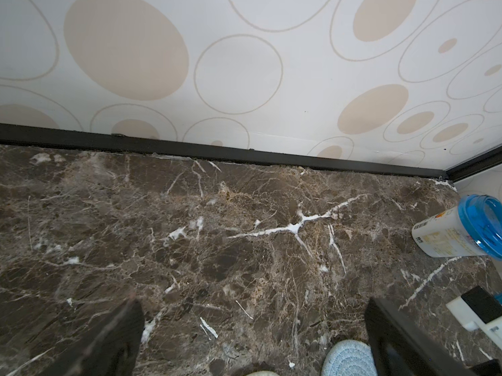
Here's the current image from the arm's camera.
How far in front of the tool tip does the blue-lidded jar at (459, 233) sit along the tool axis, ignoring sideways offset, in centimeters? Around 21.8 cm.
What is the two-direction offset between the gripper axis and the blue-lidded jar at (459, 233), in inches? 12.6 in right and 5.3 in down.
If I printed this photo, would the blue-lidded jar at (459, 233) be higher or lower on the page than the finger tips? Higher.
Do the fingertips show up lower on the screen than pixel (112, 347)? No.
